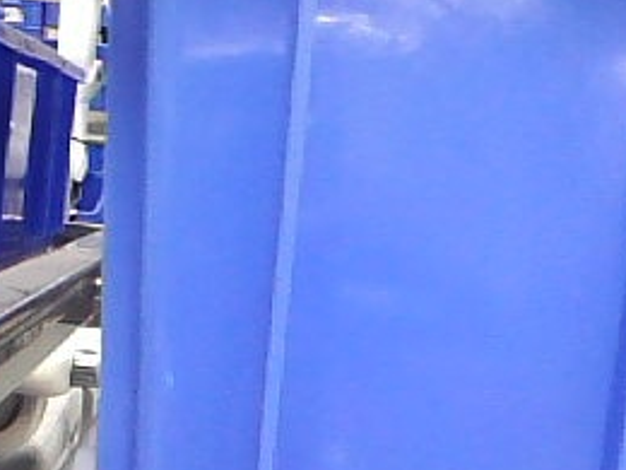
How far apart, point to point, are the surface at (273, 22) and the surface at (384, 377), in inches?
Going straight from the surface at (273, 22) to the surface at (384, 377) covers 2.7in.
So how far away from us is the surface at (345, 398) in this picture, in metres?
The surface at (345, 398) sits 0.229m from the camera.
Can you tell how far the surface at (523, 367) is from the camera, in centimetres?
The surface at (523, 367) appears at a camera distance of 22.9cm.
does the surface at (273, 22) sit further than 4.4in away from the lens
yes
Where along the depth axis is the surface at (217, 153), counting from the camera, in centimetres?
The surface at (217, 153) sits 21.9cm from the camera.
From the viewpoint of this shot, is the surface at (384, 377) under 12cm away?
no
